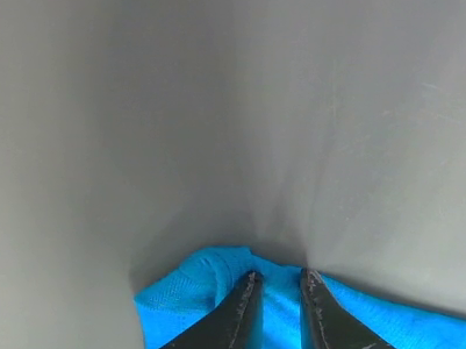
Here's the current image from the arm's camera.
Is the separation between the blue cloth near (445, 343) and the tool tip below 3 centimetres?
No
